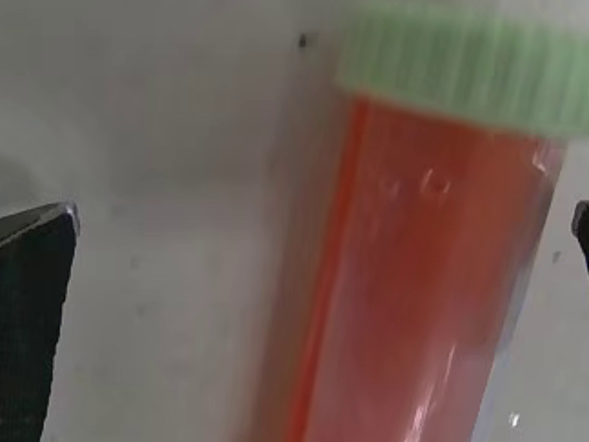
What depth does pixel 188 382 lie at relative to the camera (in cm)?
11.6

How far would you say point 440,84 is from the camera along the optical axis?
0.091m

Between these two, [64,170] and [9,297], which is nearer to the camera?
[9,297]

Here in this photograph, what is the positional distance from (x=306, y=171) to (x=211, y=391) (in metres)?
0.039

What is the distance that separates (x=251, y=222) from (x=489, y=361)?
40mm

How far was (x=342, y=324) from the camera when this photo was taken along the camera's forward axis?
104 millimetres

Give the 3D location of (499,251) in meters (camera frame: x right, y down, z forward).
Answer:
(0.028, 0.004, 0.099)

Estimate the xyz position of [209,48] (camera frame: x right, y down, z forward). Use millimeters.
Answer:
(-12, -25, 101)

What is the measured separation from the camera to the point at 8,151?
0.100m

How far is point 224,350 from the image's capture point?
11.6cm

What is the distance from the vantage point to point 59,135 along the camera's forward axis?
101 mm

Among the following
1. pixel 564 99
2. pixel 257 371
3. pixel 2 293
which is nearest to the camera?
pixel 2 293

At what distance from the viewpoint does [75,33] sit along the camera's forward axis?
0.097 metres

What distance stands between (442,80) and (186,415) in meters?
0.067

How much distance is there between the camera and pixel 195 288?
112mm

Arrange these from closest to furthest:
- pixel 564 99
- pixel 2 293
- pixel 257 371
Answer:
pixel 2 293, pixel 564 99, pixel 257 371

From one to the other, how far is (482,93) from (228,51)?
3.6 cm

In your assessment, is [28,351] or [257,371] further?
[257,371]

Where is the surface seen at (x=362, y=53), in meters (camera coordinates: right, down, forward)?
(0.009, -0.023, 0.098)

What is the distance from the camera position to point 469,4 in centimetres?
10.5

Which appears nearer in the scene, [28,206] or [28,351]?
[28,351]

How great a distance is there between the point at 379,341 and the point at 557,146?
0.122 ft
